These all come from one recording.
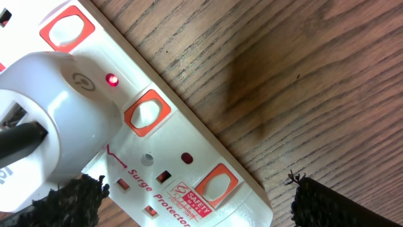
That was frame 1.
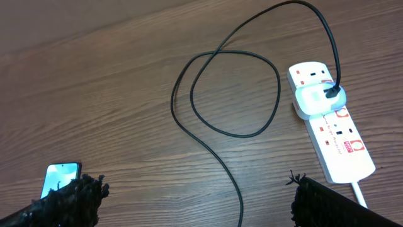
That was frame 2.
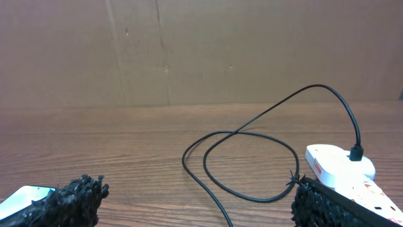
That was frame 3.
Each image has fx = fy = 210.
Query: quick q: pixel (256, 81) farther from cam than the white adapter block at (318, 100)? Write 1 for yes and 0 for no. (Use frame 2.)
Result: 1
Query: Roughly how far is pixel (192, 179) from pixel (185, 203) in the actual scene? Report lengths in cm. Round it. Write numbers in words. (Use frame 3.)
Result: Five centimetres.
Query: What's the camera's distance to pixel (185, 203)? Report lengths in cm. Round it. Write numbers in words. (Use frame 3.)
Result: Thirty-one centimetres.
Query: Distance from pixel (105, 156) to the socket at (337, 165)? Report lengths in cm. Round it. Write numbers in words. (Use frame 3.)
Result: Forty-two centimetres.
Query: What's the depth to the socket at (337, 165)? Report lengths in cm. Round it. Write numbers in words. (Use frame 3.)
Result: Twenty-eight centimetres.
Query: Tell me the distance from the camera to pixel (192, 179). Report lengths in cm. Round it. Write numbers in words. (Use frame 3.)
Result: Thirty-five centimetres.
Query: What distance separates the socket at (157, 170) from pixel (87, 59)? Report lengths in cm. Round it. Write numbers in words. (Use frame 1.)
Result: Seven centimetres.
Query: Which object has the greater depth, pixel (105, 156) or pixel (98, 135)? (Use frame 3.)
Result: Pixel (98, 135).
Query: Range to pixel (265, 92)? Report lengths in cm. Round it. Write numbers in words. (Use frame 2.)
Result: Thirty-nine centimetres.
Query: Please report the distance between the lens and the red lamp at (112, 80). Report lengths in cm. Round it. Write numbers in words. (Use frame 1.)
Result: Ten centimetres.
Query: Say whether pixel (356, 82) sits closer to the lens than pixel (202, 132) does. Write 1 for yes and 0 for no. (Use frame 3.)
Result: 0
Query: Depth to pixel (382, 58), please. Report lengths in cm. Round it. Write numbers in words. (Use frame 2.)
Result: Thirty-seven centimetres.
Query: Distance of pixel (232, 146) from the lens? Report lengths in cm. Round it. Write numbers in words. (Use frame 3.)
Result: Forty-three centimetres.
